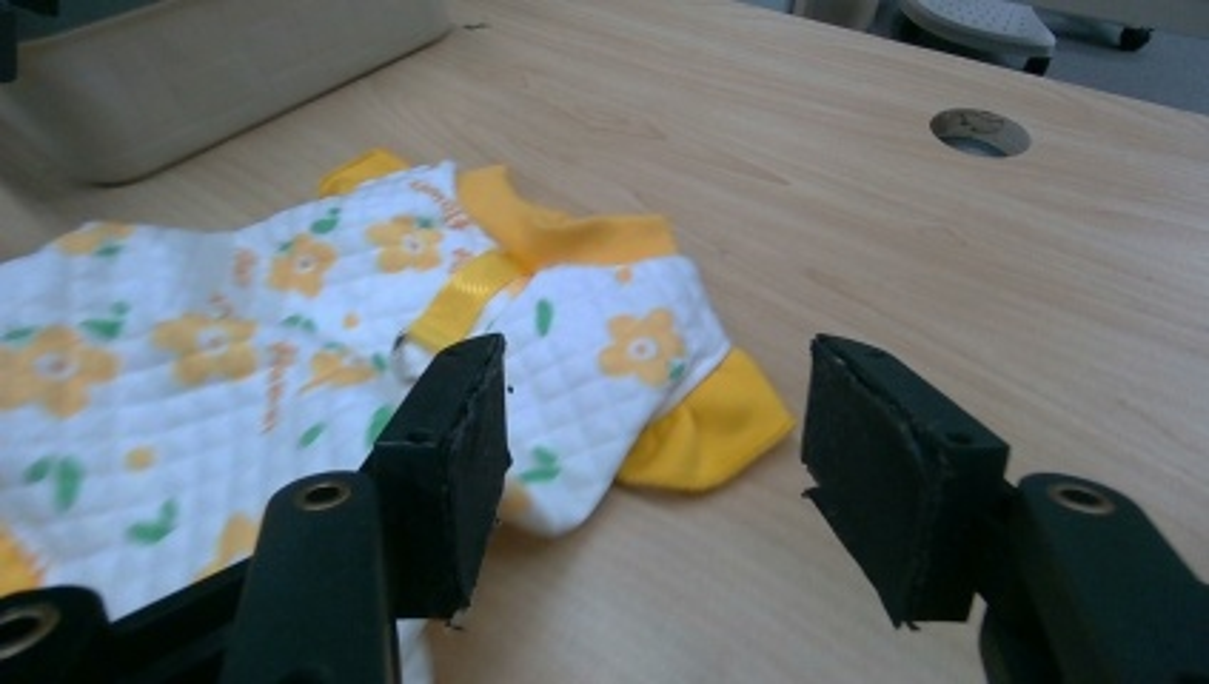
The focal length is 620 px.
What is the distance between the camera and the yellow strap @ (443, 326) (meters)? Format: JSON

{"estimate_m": 0.222}

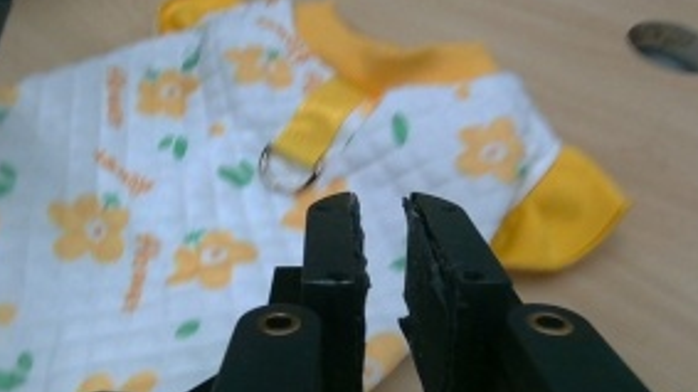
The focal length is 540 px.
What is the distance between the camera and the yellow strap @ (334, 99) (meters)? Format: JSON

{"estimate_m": 0.223}

